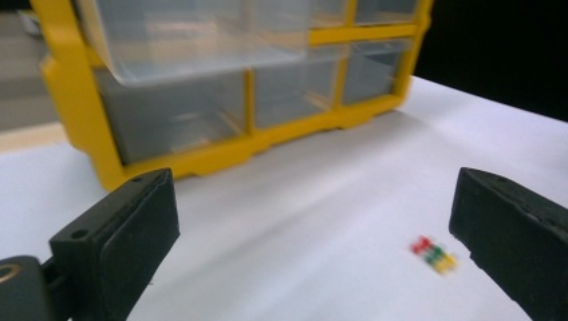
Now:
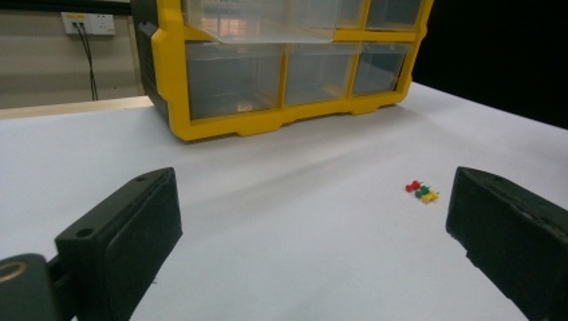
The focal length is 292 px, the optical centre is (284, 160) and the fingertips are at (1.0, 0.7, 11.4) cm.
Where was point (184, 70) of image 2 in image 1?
[98, 108]
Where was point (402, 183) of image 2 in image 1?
[407, 239]
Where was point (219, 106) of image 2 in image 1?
[165, 141]
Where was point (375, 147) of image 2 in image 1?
[371, 180]
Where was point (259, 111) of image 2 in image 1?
[221, 141]
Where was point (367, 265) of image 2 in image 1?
out of view
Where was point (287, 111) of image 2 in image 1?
[258, 138]
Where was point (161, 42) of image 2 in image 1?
[54, 76]
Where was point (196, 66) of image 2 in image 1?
[119, 97]
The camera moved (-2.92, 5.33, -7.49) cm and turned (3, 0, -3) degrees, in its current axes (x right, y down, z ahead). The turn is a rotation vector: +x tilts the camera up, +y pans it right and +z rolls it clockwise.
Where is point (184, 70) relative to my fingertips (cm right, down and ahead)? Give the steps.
Match in image 1: (98, 108)
Lens distortion: small
Without the rotation = (98, 108) rotated by (-3, 0, 3) degrees = (102, 114)
Shift in x = 102 - 184 = -82 px
Pixels from centre = 102 - 284 = -182 px
Depth = (focal length · move right - pixels from centre · move ahead) / shift = (292 · (-2.92) - (-182) · (-7.49)) / (-82) = (-852.64 - 1363.18) / (-82) = -2215.82 / (-82) = 27.0 cm
Right of the camera = (x - centre x) · depth / focal length = (184 - 284) · 27.0 / 292 = -9.2 cm
Down from the camera = (y - centre y) · depth / focal length = (70 - 160) · 27.0 / 292 = -8.3 cm
Offset = (right, down, depth) - fingertips = (-9.2, -8.3, 27.0) - (1.0, 0.7, 11.4) = (-10.2, -9.0, 15.6) cm
Between the fingers? no
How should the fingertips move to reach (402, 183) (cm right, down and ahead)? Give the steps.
Match in image 1: (407, 239)
Lens distortion: small
Without the rotation = (407, 239) rotated by (-3, 0, 3) degrees = (404, 262)
Shift in y = 262 - 183 = 79 px
Pixels from centre = 262 - 160 = 102 px
Depth = (focal length · move down - pixels from centre · move ahead) / shift = (292 · 5.33 - 102 · (-7.49)) / 79 = (1556.36 - (-763.98)) / 79 = 2320.34 / 79 = 29.4 cm
Right of the camera = (x - centre x) · depth / focal length = (402 - 284) · 29.4 / 292 = 11.9 cm
Down from the camera = (y - centre y) · depth / focal length = (183 - 160) · 29.4 / 292 = 2.3 cm
Offset = (right, down, depth) - fingertips = (11.9, 2.3, 29.4) - (1.0, 0.7, 11.4) = (10.9, 1.6, 18.0) cm
Between the fingers? no
